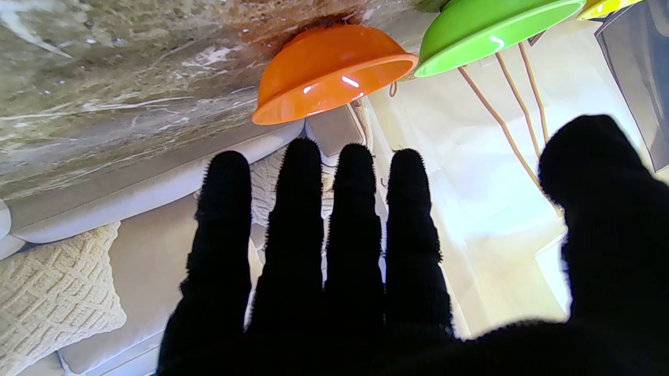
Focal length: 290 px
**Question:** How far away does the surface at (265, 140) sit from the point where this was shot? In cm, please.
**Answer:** 52.5 cm.

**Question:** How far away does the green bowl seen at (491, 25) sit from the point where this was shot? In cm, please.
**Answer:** 21.4 cm.

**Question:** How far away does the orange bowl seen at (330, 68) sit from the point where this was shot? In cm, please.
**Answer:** 18.3 cm.

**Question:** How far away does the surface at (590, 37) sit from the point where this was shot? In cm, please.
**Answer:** 74.5 cm.

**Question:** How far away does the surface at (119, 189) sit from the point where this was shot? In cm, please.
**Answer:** 48.3 cm.

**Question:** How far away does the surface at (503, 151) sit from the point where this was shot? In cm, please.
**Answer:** 64.8 cm.

